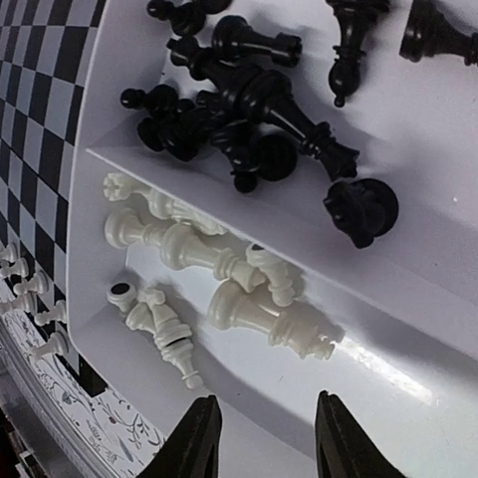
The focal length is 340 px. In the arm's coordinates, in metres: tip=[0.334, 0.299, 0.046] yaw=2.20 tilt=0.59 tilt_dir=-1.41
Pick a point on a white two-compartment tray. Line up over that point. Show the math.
White two-compartment tray: pixel (471, 276)
Going straight down, the gripper lands at: (312, 360)
Offset right in the image ≈ 0.052 m
Offset up in the image ≈ 0.039 m
Image right, in the arm's axes = (cos(yaw), sin(yaw)) = (cos(2.20), sin(2.20)) = (-0.589, 0.808)
Image up, in the arm's axes = (-sin(yaw), cos(yaw)) = (-0.808, -0.589)
Move = offset right × image right + offset up × image up = 0.052 × (-0.589, 0.808) + 0.039 × (-0.808, -0.589) = (-0.062, 0.019) m
New position = tip + move = (0.334, 0.299) + (-0.062, 0.019) = (0.272, 0.318) m
Distance to move = √((-0.062)² + 0.019²) = 0.065 m
Lined up already (within 0.02 m)? 0.065 ≥ 0.02, so no
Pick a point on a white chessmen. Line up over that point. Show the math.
White chessmen: pixel (232, 308)
Going straight down, the gripper lands at: (312, 360)
Offset right in the image ≈ -0.025 m
Offset up in the image ≈ 0.022 m
Image right, in the arm's axes = (cos(yaw), sin(yaw)) = (cos(2.20), sin(2.20)) = (-0.589, 0.808)
Image up, in the arm's axes = (-sin(yaw), cos(yaw)) = (-0.808, -0.589)
Move = offset right × image right + offset up × image up = -0.025 × (-0.589, 0.808) + 0.022 × (-0.808, -0.589) = (-0.003, -0.033) m
New position = tip + move = (0.334, 0.299) + (-0.003, -0.033) = (0.331, 0.266) m
Distance to move = √((-0.003)² + (-0.033)²) = 0.033 m
Lined up already (within 0.02 m)? 0.033 ≥ 0.02, so no
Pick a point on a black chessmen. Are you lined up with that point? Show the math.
Black chessmen: pixel (429, 35)
Going straight down, the gripper lands at: (312, 360)
Offset right in the image ≈ 0.041 m
Offset up in the image ≈ 0.105 m
Image right, in the arm's axes = (cos(yaw), sin(yaw)) = (cos(2.20), sin(2.20)) = (-0.589, 0.808)
Image up, in the arm's axes = (-sin(yaw), cos(yaw)) = (-0.808, -0.589)
Move = offset right × image right + offset up × image up = 0.041 × (-0.589, 0.808) + 0.105 × (-0.808, -0.589) = (-0.109, -0.029) m
New position = tip + move = (0.334, 0.299) + (-0.109, -0.029) = (0.225, 0.270) m
Distance to move = √((-0.109)² + (-0.029)²) = 0.113 m
Lined up (within 0.02 m)? 0.113 ≥ 0.02, so no
